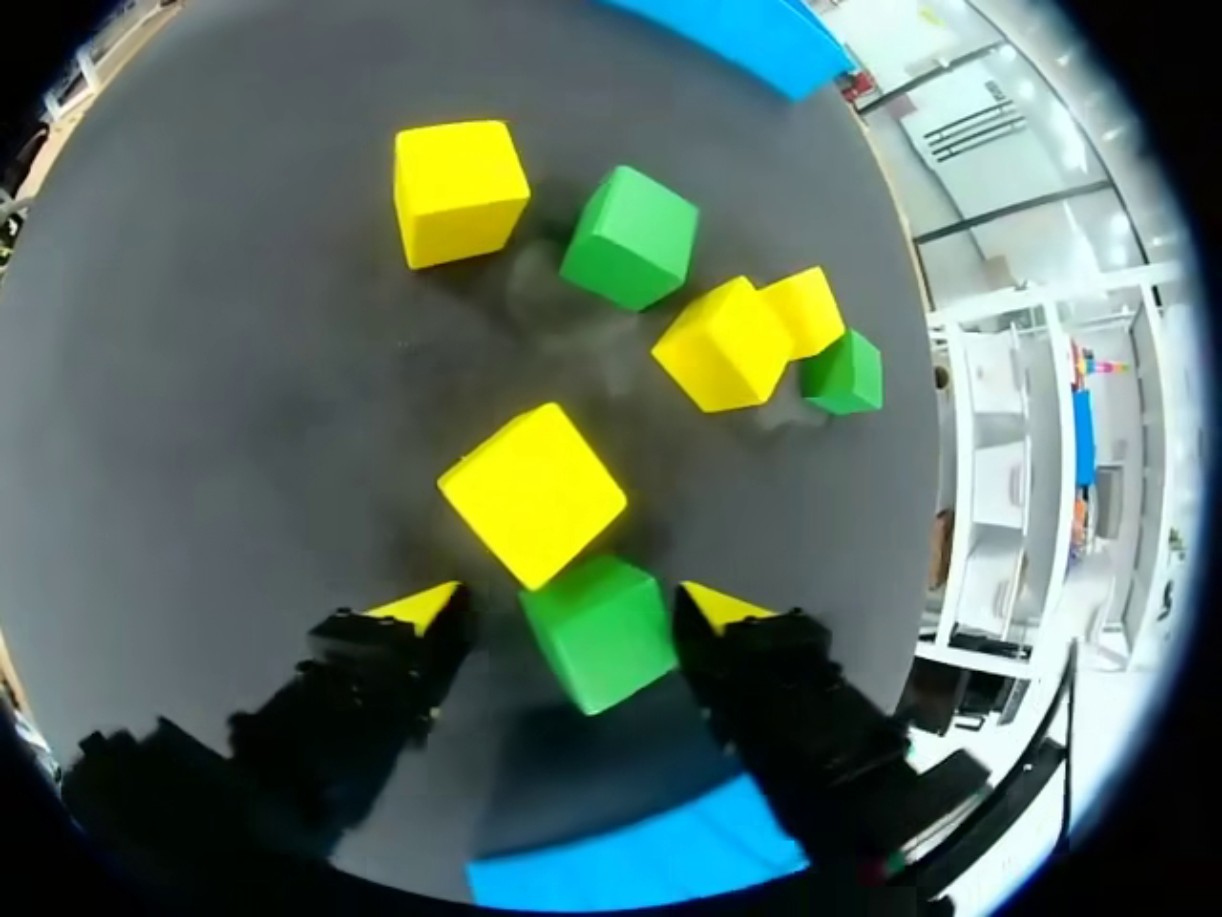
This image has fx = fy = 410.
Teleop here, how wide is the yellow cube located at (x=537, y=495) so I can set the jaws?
About 2.9 cm.
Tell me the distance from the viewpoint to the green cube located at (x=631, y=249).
About 9.6 cm.
